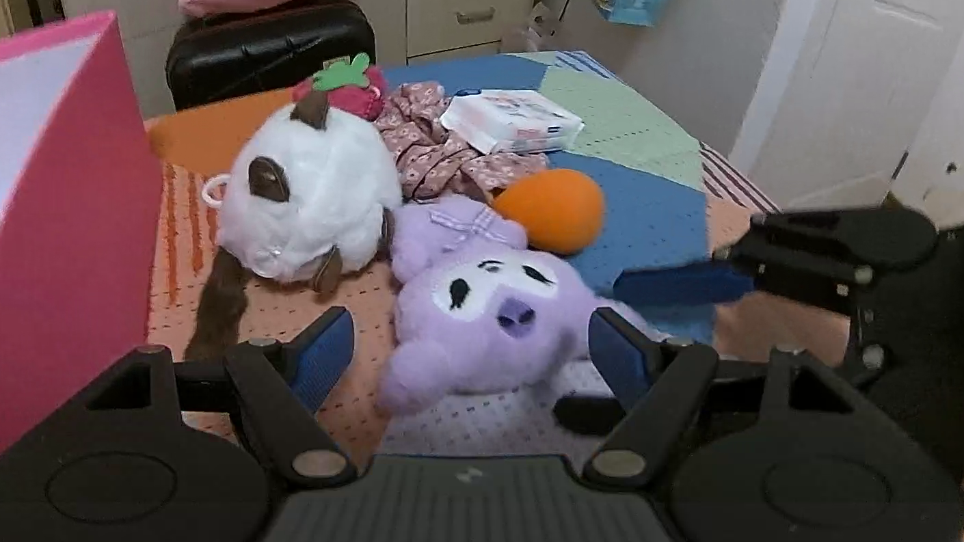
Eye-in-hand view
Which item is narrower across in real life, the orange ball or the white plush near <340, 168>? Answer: orange ball
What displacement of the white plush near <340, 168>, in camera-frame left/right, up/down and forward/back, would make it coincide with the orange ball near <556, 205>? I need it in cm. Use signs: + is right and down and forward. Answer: (8.9, 1.5, 3.0)
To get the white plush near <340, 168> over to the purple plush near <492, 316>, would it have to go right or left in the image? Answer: right
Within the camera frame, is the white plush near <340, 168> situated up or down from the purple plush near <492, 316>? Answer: up
